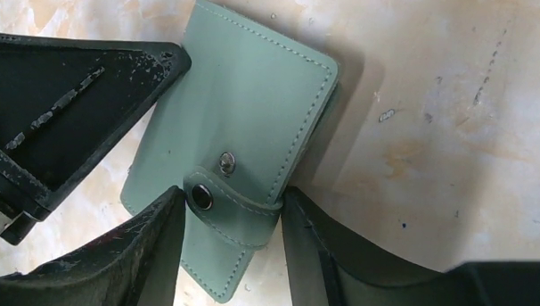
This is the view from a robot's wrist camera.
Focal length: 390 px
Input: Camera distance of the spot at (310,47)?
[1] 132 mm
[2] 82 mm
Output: [1]
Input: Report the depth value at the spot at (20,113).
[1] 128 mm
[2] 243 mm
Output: [1]
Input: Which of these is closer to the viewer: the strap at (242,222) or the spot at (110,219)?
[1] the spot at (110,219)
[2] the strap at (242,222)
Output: [2]
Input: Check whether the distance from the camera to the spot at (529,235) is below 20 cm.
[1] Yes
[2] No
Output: [1]
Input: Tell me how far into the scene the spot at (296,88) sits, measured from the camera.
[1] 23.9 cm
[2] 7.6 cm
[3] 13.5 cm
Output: [3]
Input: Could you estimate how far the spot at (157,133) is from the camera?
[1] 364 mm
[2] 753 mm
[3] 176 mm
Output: [3]
